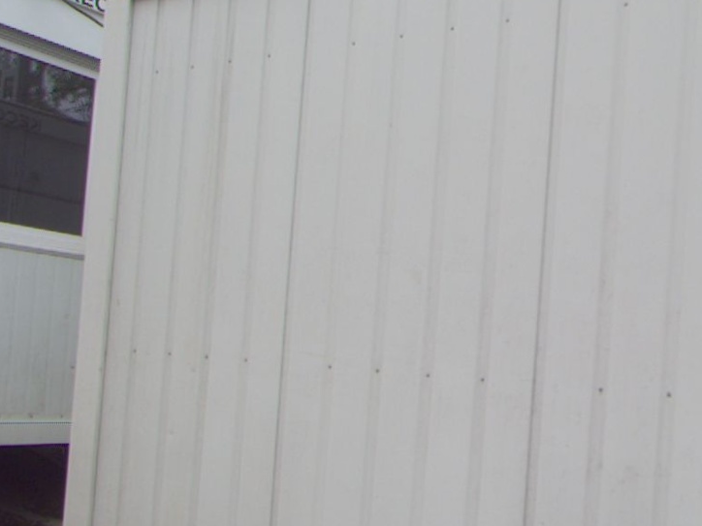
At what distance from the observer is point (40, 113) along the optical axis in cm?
946

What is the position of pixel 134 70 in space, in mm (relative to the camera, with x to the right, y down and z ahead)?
(-914, -807, 4683)

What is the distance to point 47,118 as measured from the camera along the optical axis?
9.28 meters

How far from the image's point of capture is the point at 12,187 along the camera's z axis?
8.32 m

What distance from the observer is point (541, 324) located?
3.10 meters

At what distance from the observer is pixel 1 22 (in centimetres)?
617

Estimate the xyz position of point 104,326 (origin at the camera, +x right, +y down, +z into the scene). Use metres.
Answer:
(-1.06, 0.29, 4.64)

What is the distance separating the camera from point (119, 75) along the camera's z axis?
473cm

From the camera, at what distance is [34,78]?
903 centimetres

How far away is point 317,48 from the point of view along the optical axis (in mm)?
3922

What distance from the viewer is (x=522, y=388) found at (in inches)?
123

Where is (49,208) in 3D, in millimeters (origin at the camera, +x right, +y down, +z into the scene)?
(-2331, -377, 8544)
